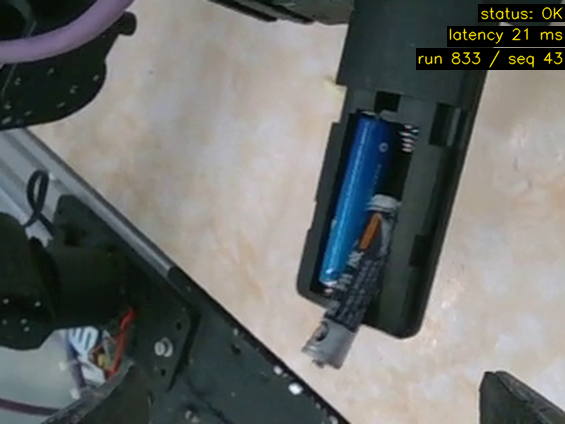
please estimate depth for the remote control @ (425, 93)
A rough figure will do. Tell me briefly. The remote control @ (425, 93) sits about 6 inches away.
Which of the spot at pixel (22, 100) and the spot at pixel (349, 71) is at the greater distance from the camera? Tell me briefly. The spot at pixel (22, 100) is deeper.
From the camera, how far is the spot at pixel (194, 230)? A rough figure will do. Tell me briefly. About 21 inches.
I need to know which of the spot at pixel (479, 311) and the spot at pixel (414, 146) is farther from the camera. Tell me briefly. Farther: the spot at pixel (479, 311)
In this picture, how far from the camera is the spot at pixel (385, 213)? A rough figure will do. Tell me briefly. Estimated at 7 inches.
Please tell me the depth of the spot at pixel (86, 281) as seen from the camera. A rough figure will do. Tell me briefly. Roughly 21 inches from the viewpoint.
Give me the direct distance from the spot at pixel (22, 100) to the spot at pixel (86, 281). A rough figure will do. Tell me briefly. My estimate is 10 inches.
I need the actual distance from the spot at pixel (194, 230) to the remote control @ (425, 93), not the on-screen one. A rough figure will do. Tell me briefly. Just about 15 inches.
